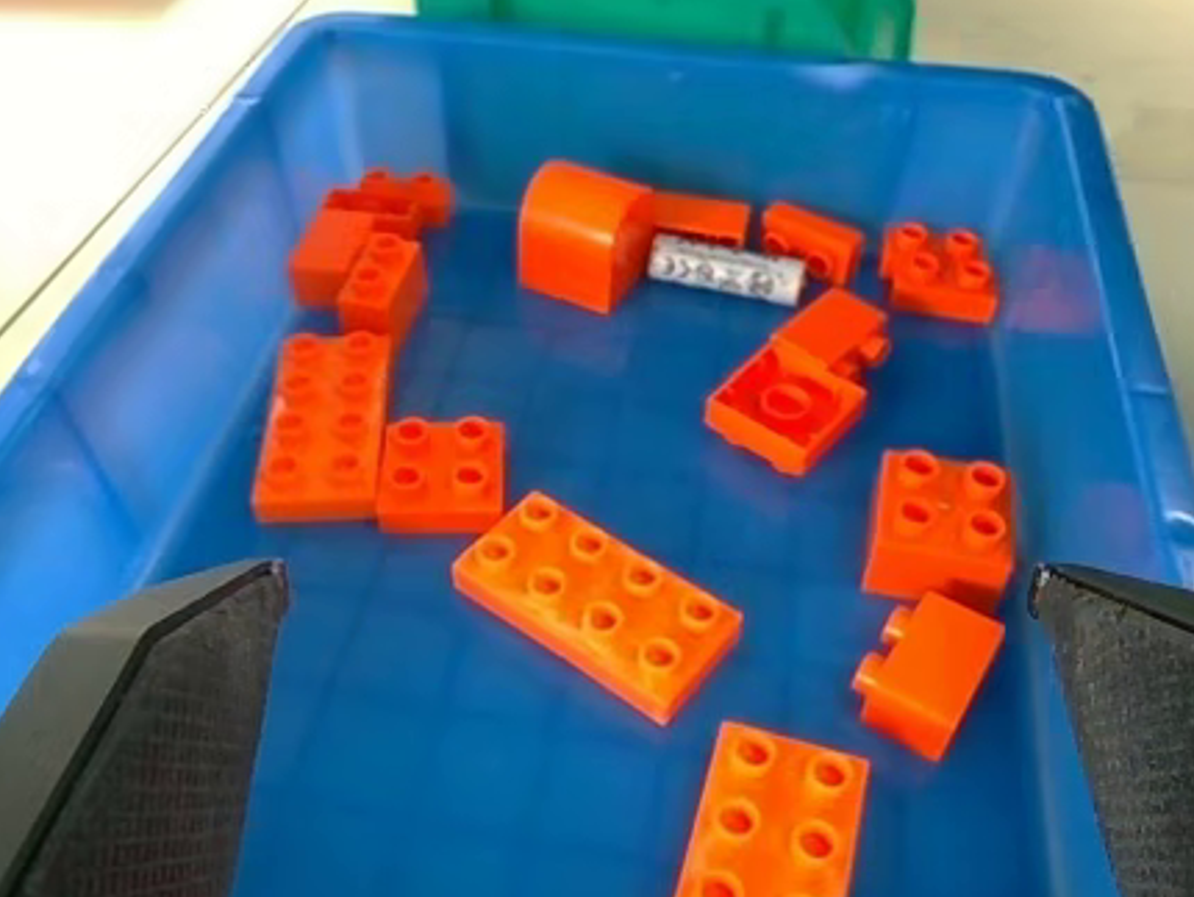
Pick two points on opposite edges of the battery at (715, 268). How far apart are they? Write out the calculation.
True size ≈ 4.4 cm
Edge pixels: (649, 256), (802, 285)
Size in pixels = √((802 − 649)² + (285 − 256)²) = 156 px
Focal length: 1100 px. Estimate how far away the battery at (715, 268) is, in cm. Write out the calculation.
Depth = focal length × true size / size in pixels = 1100 × 4.4 / 156 = 31.0 cm
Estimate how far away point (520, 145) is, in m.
0.335
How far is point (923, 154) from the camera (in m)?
0.313
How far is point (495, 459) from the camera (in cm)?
26.5
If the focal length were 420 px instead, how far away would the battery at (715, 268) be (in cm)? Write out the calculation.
Depth = focal length × true size / size in pixels = 420 × 4.4 / 156 = 11.8 cm
